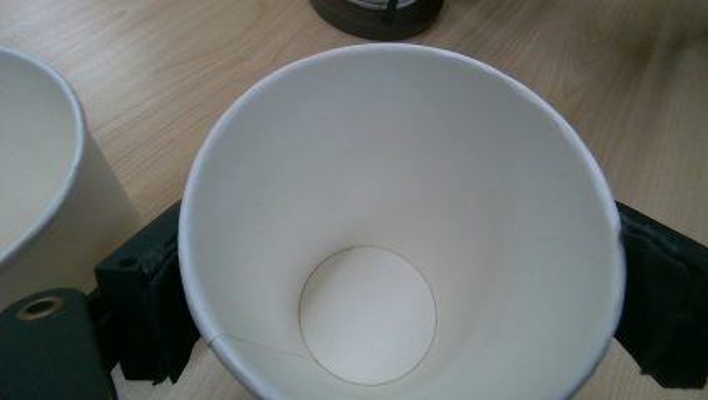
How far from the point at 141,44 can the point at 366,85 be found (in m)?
0.208

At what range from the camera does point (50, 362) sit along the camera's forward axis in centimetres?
4.9

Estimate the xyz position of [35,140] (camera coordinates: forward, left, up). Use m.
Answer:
(0.116, 0.103, 0.019)

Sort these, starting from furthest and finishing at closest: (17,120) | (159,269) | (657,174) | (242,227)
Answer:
(657,174)
(17,120)
(242,227)
(159,269)

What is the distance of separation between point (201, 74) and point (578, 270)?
0.748 ft

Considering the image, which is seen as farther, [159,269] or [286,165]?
[286,165]

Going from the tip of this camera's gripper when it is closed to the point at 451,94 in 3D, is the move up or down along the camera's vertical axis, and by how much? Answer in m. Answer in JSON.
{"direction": "up", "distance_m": 0.035}

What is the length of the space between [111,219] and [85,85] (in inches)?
5.75

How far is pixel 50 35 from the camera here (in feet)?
0.739

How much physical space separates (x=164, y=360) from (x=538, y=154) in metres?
0.091

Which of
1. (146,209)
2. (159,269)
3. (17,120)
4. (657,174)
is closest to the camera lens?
(159,269)

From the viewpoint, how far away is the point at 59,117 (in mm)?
110

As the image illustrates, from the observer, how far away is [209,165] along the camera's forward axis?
76 millimetres

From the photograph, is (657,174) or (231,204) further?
(657,174)

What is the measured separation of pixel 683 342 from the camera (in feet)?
0.205

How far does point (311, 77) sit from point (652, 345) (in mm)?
90

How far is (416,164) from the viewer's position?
111 millimetres

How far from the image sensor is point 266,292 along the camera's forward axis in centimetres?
10.0

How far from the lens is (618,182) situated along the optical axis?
9.06 inches

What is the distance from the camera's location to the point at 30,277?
0.089 meters

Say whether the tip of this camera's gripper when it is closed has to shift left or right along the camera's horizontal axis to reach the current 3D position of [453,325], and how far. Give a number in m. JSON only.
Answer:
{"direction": "right", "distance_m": 0.023}

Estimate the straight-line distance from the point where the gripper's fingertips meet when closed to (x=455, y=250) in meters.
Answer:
0.026

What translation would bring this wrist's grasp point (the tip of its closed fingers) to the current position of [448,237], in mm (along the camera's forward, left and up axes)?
(7, -22, -5)

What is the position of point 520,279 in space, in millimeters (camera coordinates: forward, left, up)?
(90, -41, -20)

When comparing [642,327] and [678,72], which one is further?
[678,72]

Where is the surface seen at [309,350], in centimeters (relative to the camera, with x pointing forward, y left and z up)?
(13.2, 1.6, -5.5)

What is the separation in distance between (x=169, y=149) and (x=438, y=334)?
0.166 meters
